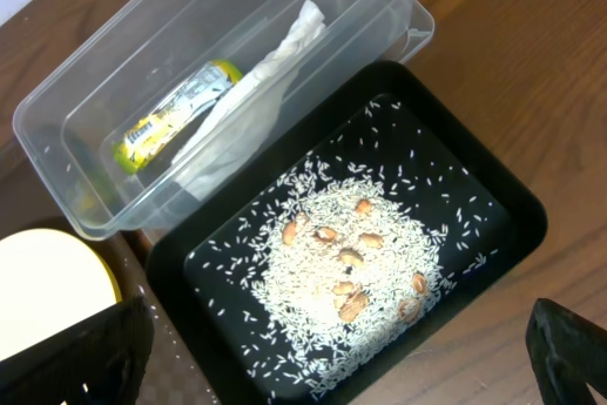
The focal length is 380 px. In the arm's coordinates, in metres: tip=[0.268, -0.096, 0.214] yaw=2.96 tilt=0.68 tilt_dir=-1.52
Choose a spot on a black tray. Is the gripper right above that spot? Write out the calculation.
Black tray: at (383, 110)
Spot straight below the gripper: (387, 296)
Offset right in the picture ≈ 0.001 m
Offset up in the picture ≈ 0.158 m
Picture right, in the arm's axes = (cos(yaw), sin(yaw)) = (cos(2.96), sin(2.96)) = (-0.984, 0.181)
Picture up, in the arm's axes = (-sin(yaw), cos(yaw)) = (-0.181, -0.984)
Move = offset right × picture right + offset up × picture up = 0.001 × (-0.984, 0.181) + 0.158 × (-0.181, -0.984) = (-0.030, -0.155) m
Goal = tip + move = (0.268, -0.096) + (-0.030, -0.155) = (0.238, -0.251) m
Length of the move = √((-0.030)² + (-0.155)²) = 0.158 m
Lined up (within 0.02 m)? 0.158 ≥ 0.02, so no
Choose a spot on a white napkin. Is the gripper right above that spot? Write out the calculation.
White napkin: at (233, 147)
Spot straight below the gripper: (387, 296)
Offset right in the picture ≈ -0.117 m
Offset up in the picture ≈ 0.115 m
Picture right, in the arm's axes = (cos(yaw), sin(yaw)) = (cos(2.96), sin(2.96)) = (-0.984, 0.181)
Picture up, in the arm's axes = (-sin(yaw), cos(yaw)) = (-0.181, -0.984)
Move = offset right × picture right + offset up × picture up = -0.117 × (-0.984, 0.181) + 0.115 × (-0.181, -0.984) = (0.094, -0.134) m
Goal = tip + move = (0.268, -0.096) + (0.094, -0.134) = (0.362, -0.230) m
Length of the move = √(0.094² + (-0.134)²) = 0.164 m
Lined up (within 0.02 m)? 0.164 ≥ 0.02, so no
